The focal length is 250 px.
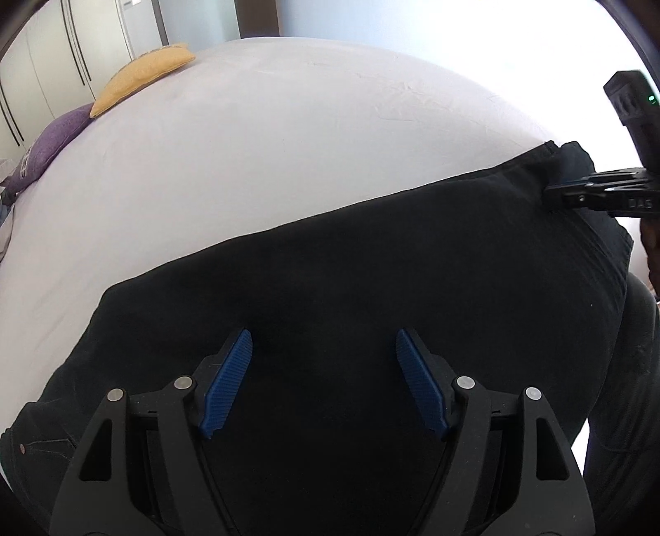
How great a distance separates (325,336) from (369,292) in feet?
0.106

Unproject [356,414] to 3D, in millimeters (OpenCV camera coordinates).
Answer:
(14, 72, 109)

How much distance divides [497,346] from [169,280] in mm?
190

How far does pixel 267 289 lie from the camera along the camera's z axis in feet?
0.419

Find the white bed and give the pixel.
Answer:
(247, 144)

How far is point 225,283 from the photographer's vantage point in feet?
0.424

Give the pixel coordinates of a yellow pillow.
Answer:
(142, 78)

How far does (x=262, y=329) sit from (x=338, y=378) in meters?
0.044

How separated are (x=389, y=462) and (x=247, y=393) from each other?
0.081m

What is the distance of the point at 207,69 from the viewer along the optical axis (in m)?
0.447

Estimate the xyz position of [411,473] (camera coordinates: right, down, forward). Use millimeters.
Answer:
(44, 106, 94)

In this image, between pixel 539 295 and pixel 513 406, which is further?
pixel 539 295

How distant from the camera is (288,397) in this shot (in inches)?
4.42

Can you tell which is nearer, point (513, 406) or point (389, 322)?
point (513, 406)

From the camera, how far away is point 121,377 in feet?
0.344

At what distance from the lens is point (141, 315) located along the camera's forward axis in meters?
0.121

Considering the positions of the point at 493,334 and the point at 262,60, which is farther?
the point at 262,60

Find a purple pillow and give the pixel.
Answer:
[49, 144]

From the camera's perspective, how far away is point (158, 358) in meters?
0.113

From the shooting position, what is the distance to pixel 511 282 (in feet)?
0.407
